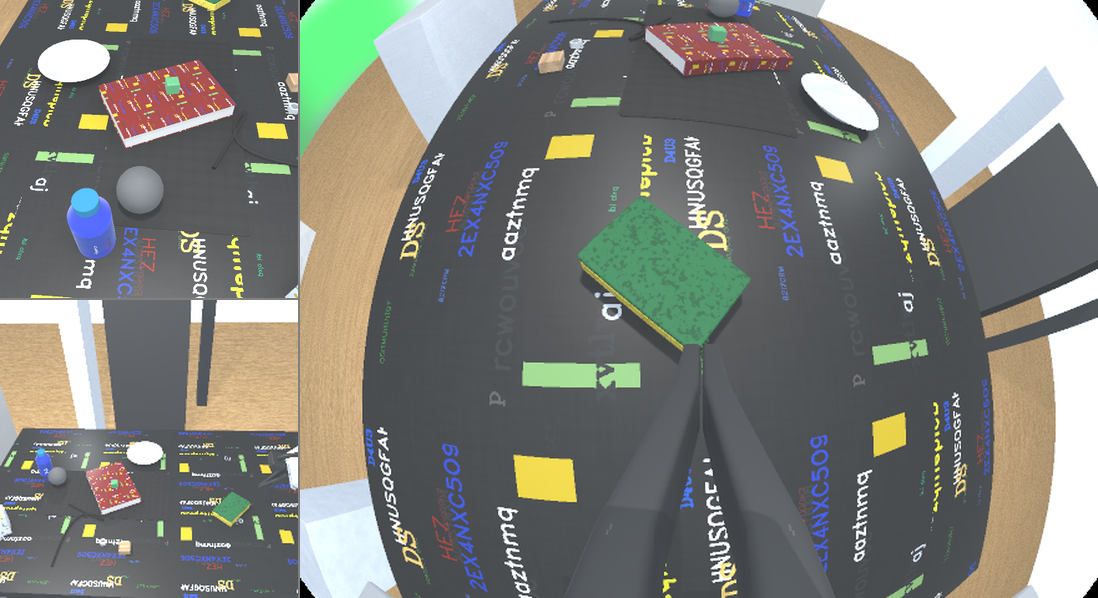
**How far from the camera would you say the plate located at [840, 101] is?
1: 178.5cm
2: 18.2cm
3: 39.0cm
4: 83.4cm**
3: 39.0cm

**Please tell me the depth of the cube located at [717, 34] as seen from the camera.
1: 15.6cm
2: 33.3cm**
2: 33.3cm

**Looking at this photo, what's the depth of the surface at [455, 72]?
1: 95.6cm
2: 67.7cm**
2: 67.7cm

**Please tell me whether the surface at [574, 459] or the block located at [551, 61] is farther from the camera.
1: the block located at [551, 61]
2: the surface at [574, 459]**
1: the block located at [551, 61]

